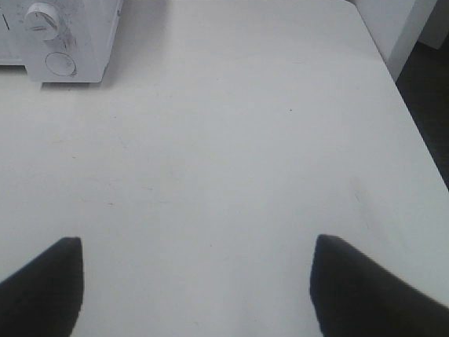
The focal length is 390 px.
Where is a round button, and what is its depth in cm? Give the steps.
Pixel: (60, 64)
Opposite edges: (46, 64), (74, 64)
Apparent size = 74 - 46 = 28 px
True size ~ 3.5 cm
Distance from the camera = focal length * true size / apparent size = 390 * 3.5 / 28 = 48.8 cm
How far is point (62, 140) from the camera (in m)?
0.471
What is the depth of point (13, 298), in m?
0.082
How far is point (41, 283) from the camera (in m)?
0.090
